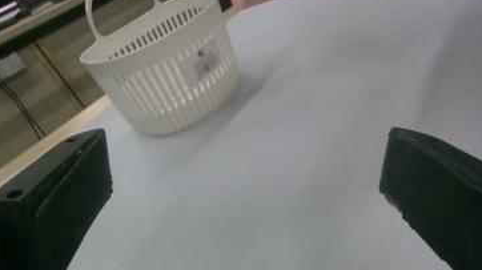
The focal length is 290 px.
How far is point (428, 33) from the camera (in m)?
0.29
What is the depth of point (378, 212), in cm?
17.3
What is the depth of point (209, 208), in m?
0.22
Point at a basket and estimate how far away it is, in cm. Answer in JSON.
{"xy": [160, 64], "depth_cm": 25.9}
